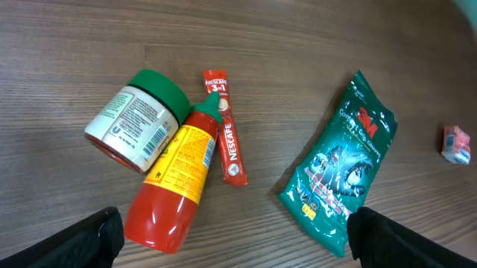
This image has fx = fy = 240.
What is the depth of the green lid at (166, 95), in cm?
22.5
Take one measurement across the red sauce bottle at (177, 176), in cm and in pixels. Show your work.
Actual size ≈ 17.6 cm
Opposite edges: (148, 245), (214, 93)
Apparent size = sqrt((214 - 148)^2 + (245 - 93)^2) = 166 px
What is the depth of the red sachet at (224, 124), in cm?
31.2
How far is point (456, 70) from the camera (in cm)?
63.4
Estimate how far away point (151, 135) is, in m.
0.21
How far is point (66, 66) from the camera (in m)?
0.25
